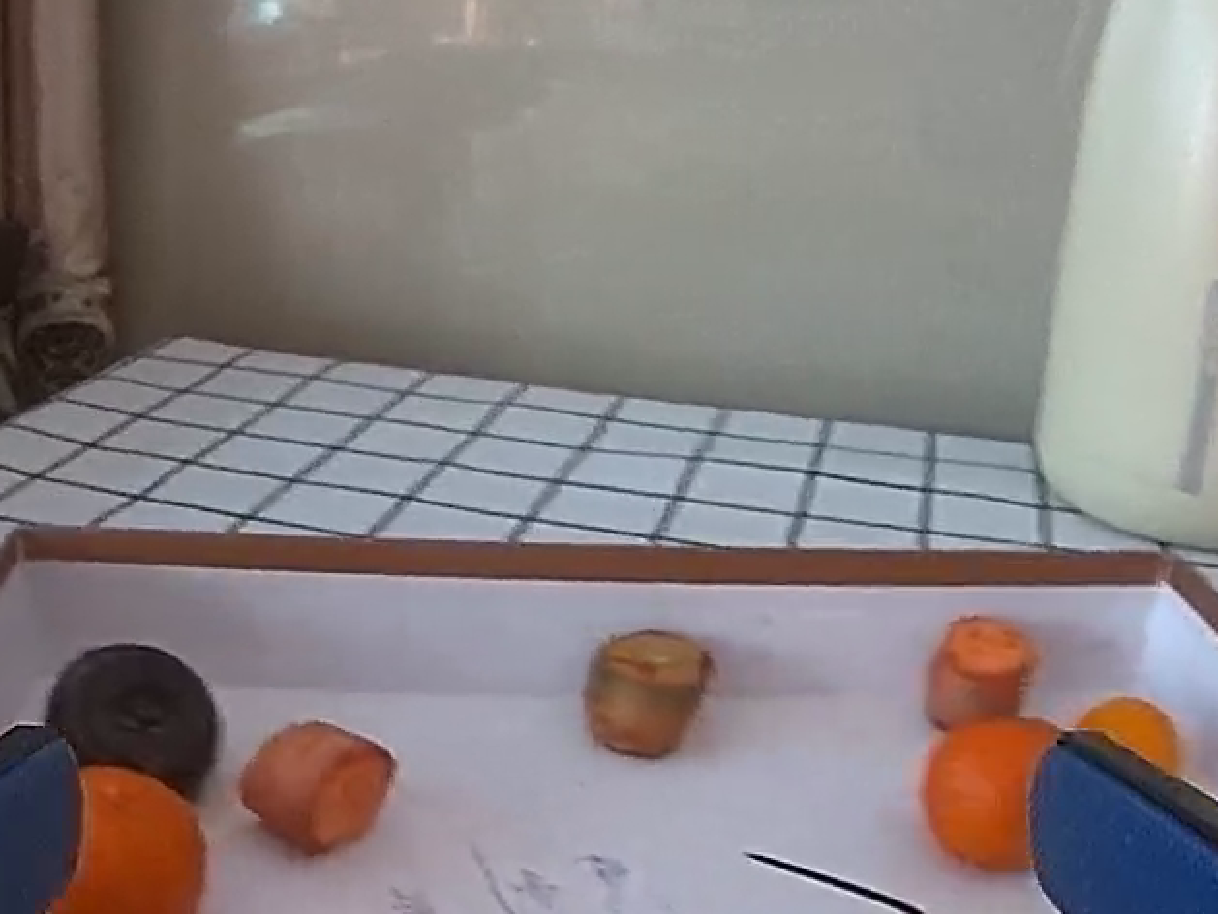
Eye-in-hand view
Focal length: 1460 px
[request] If this photo were mirrored horizontally, which would appear on the left, the dark round fruit @ column 126, row 701 or the orange carrot chunk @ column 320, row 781?
[reply] the orange carrot chunk
[request] Under the convention that brightness falls off with distance from the lens in a depth image, which object shows up more dimly, the dark round fruit @ column 126, row 701 or the cream thermos jug?
[reply] the cream thermos jug
[request] If the camera swivels sideways, in which direction, right or left, does the orange carrot chunk get centred before it is lost?
[reply] left
[request] If this photo were mirrored by mistake, on which side of the cream thermos jug would the dark round fruit @ column 126, row 701 appear, right or left?
[reply] right
[request] To drag a selection box from the center of the cream thermos jug to the center of the dark round fruit @ column 126, row 701 in top-origin pixel coordinates, would the y displacement be positive or negative?
[reply] positive
